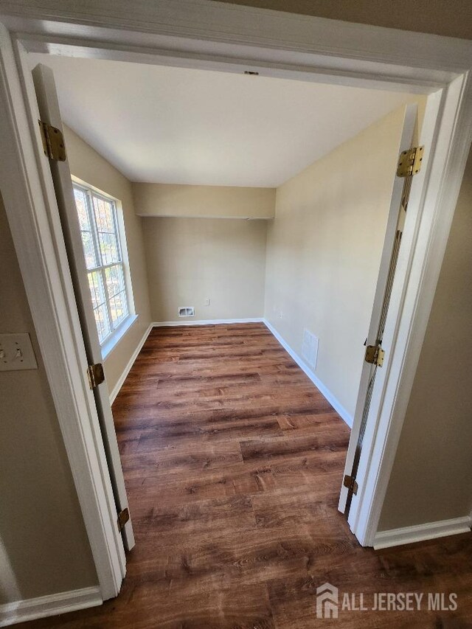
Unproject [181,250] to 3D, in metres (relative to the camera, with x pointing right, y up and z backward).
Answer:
(-0.94, 1.11, -4.09)

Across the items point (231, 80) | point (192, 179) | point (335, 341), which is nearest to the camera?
point (231, 80)

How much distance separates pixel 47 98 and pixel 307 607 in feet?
7.07

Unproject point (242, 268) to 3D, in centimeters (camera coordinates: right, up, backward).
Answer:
(12, 84, -435)

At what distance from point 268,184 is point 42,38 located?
10.8 feet

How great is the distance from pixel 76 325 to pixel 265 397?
6.73ft

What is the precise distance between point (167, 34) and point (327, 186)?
2.07 metres

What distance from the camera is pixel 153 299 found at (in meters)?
4.26

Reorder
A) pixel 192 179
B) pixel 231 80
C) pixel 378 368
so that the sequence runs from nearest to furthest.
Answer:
pixel 378 368
pixel 231 80
pixel 192 179

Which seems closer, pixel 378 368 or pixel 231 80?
pixel 378 368

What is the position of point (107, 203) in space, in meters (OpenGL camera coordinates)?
(-1.53, 1.31, -2.81)

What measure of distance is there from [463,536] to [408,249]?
1665 millimetres

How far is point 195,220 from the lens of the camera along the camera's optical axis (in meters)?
3.99

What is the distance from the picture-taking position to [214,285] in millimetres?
4363

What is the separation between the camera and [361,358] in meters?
1.91

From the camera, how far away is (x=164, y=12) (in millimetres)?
566

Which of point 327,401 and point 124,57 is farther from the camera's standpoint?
point 327,401

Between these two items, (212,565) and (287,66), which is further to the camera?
(212,565)

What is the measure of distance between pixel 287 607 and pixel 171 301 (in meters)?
3.86

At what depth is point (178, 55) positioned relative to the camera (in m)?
0.65

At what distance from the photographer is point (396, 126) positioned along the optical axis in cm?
150

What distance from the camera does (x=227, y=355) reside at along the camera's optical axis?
3.39 m

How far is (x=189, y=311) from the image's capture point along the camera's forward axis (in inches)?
174
